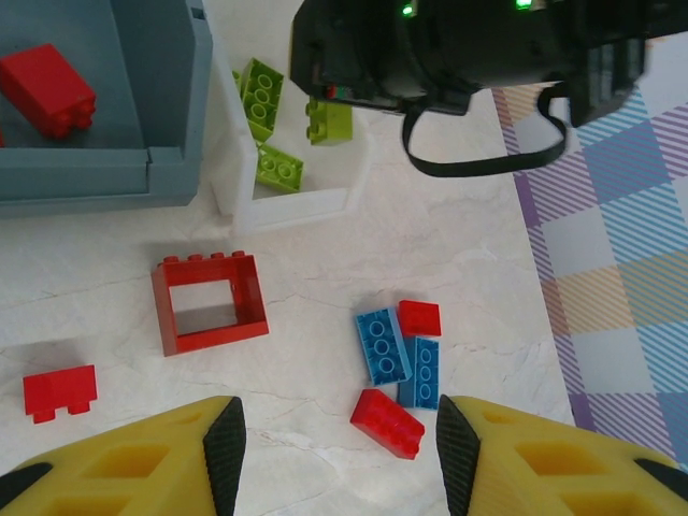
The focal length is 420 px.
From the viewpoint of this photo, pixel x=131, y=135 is 30.1cm away.
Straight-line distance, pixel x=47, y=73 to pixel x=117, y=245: 10.9cm.
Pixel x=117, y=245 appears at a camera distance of 28.0cm.
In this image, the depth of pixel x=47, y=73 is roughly 24.8cm.
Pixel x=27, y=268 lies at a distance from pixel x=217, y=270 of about 11.3cm.
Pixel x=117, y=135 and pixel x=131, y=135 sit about 0.9cm from each other.
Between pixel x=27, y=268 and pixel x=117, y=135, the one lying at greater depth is pixel x=117, y=135.
